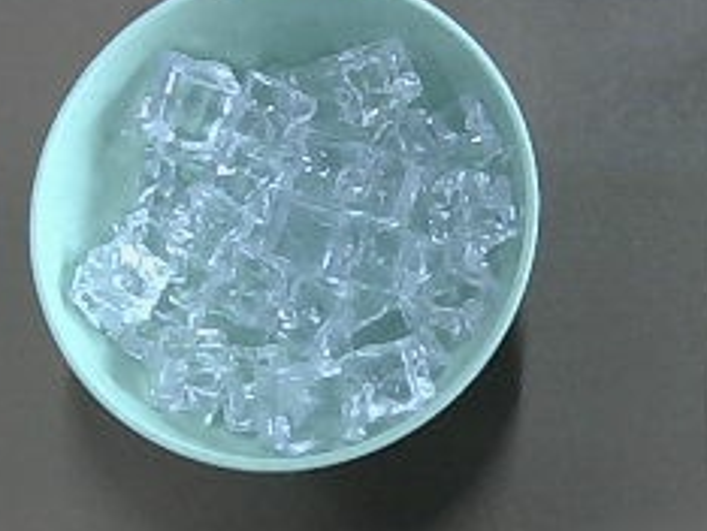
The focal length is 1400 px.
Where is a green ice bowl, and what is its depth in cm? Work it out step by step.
Position in the image: (270, 13)
Edge pixels: (101, 402), (466, 37)
Apparent span = sqrt((466 - 101)**2 + (402 - 37)**2) = 516 px
True span ~ 13.5 cm
Distance from the camera = focal length * true span / apparent span = 1400 * 13.5 / 516 = 36.6 cm
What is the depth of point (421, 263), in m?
0.374
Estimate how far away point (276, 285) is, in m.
0.383
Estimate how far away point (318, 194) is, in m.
0.384
